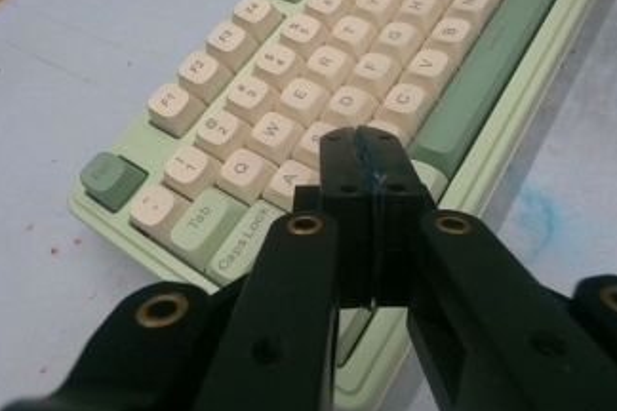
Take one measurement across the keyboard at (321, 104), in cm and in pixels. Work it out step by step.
Actual size: about 20.5 cm
Edge pixels: (81, 175), (576, 30)
Size in the image = sqrt((576 - 81)^2 + (175 - 30)^2) = 516 px
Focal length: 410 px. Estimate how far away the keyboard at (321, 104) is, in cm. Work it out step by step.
Depth = focal length * actual size / size in the image = 410 * 20.5 / 516 = 16.3 cm
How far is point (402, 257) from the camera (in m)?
0.08
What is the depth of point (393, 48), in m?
0.17
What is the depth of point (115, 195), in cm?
15.4
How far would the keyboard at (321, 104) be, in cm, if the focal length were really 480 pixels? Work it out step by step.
Depth = focal length * actual size / size in the image = 480 * 20.5 / 516 = 19.1 cm
